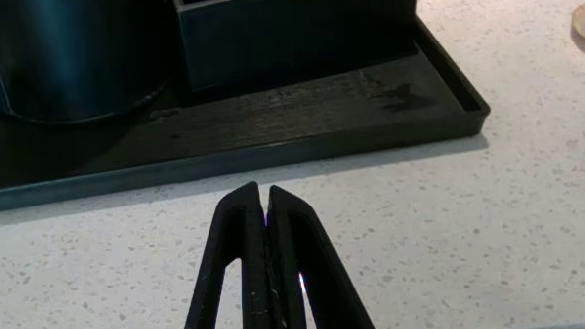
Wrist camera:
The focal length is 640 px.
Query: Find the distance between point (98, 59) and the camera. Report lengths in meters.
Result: ~0.414m
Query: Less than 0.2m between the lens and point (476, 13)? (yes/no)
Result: no
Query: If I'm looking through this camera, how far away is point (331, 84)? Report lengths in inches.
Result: ~17.9in
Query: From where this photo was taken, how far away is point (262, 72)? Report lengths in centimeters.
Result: ~46.8cm
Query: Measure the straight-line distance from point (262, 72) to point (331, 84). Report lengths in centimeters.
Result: ~5.1cm
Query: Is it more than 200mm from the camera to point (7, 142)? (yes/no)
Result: yes
